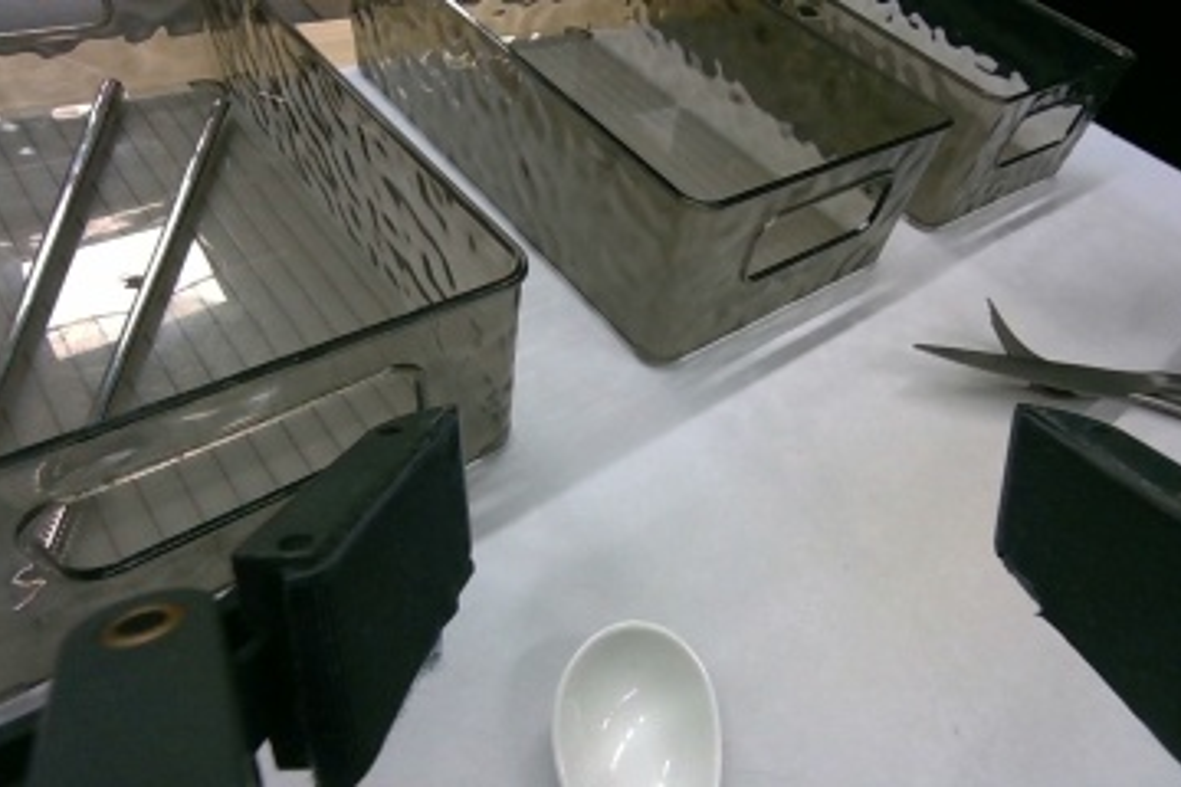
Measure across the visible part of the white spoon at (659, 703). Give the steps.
Real span: about 4.1 cm
Endpoints: (556, 703), (716, 703)
Span in the image = 716 - 556 = 160 px
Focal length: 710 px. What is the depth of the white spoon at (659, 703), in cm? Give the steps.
Depth = focal length * real span / span in the image = 710 * 4.1 / 160 = 18.2 cm
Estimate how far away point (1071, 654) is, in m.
0.230
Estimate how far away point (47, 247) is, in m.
0.251
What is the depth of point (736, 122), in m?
0.391
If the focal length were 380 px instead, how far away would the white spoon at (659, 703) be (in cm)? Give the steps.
Depth = focal length * real span / span in the image = 380 * 4.1 / 160 = 9.7 cm
